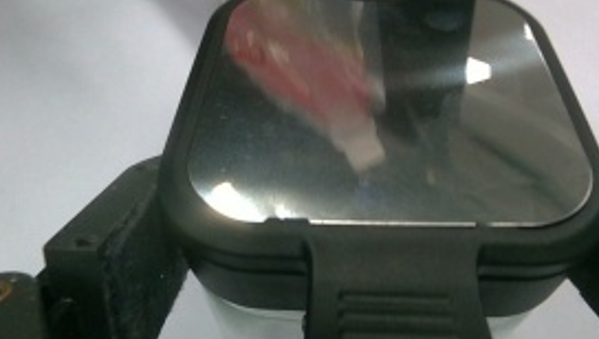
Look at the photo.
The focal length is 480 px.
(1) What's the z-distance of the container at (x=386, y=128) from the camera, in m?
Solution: Its depth is about 0.078 m.
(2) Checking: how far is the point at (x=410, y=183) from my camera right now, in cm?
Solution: About 7.2 cm from the camera.
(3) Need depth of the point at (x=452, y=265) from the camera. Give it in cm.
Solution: About 6.2 cm.
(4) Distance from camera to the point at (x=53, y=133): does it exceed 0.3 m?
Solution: Nope.
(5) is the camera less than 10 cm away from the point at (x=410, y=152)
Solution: Yep.
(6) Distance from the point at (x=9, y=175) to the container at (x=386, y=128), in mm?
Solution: I get 178 mm.
